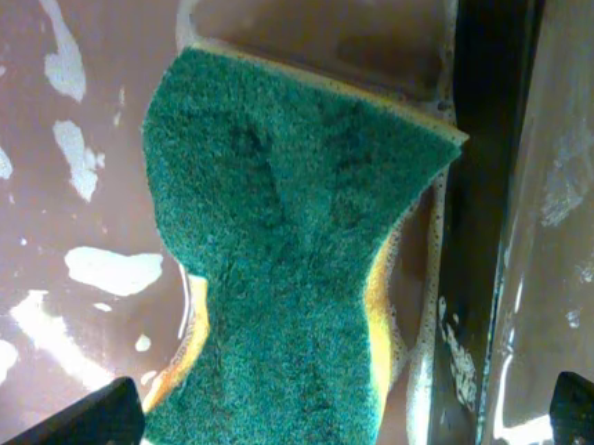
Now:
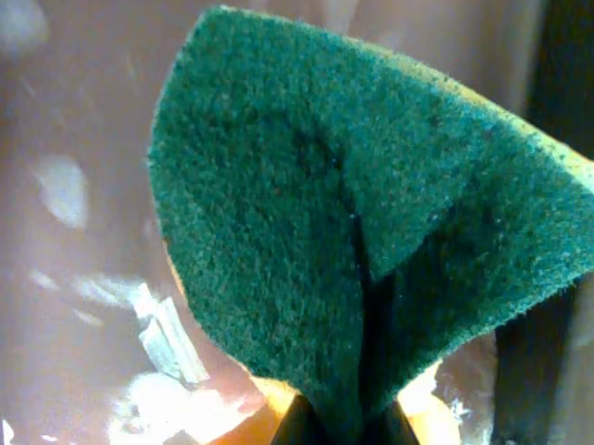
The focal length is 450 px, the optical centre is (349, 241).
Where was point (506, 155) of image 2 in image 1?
moved
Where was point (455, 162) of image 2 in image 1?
moved
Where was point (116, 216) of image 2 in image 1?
[28, 125]
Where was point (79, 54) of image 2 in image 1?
out of view
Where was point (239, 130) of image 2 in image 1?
moved
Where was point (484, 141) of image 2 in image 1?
moved
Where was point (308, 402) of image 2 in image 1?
on the gripper
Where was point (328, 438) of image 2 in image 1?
on the gripper
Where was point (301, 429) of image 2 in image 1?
on the gripper
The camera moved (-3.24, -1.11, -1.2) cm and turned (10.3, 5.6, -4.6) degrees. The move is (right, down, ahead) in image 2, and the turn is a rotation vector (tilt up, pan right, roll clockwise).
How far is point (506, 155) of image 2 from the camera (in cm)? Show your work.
Match in image 1: it moved, so can't triangulate
Depth by eye ≈ 7.3 cm
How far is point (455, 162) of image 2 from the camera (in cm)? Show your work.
Match in image 1: it moved, so can't triangulate
Depth by eye ≈ 7.6 cm
